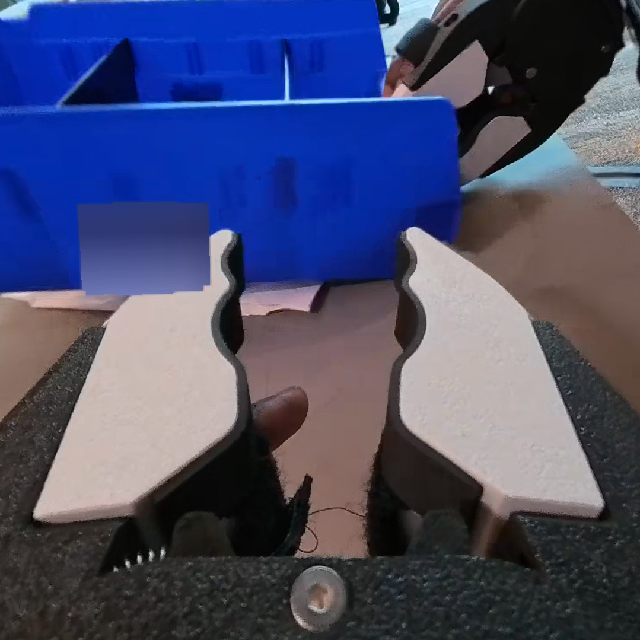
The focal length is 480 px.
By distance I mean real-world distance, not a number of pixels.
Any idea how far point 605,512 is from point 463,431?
around 0.02 m
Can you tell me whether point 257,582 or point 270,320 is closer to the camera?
point 257,582
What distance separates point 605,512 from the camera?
around 0.06 m
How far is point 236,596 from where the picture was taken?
around 0.05 m
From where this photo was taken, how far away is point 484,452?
around 0.07 m
